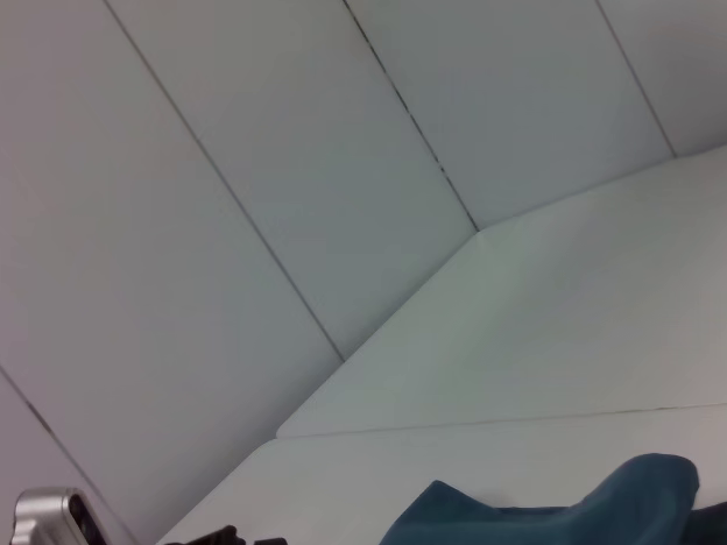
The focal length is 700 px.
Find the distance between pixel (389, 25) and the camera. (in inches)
~47.4in
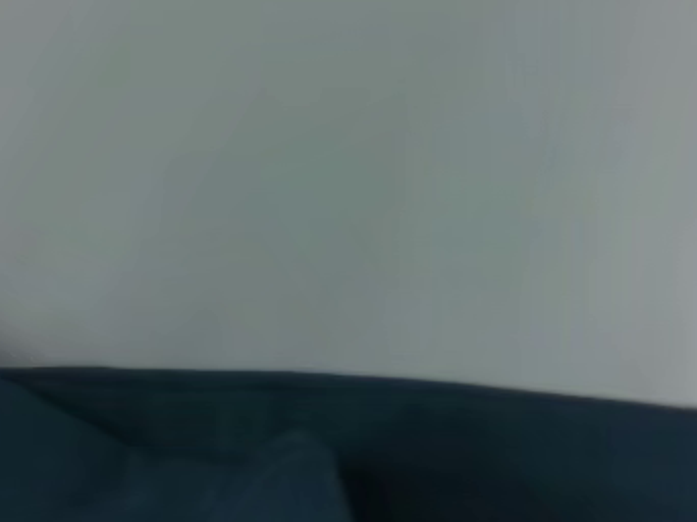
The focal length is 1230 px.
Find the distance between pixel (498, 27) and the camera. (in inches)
~12.8in
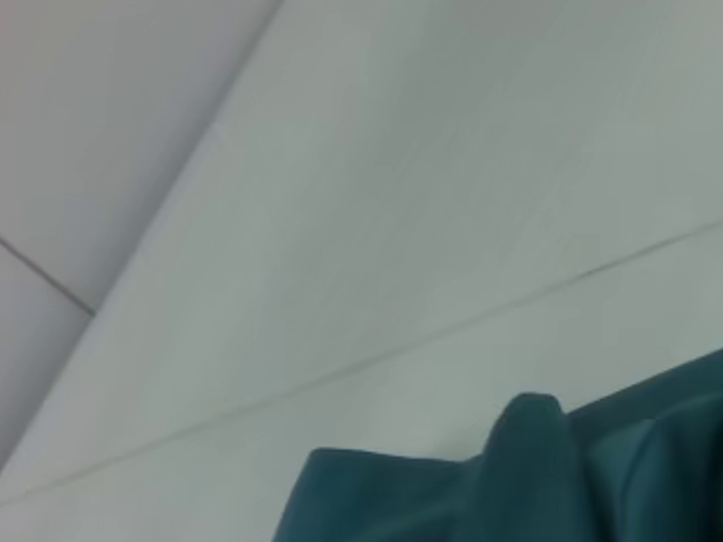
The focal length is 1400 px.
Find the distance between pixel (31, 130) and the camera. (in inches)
~43.3in
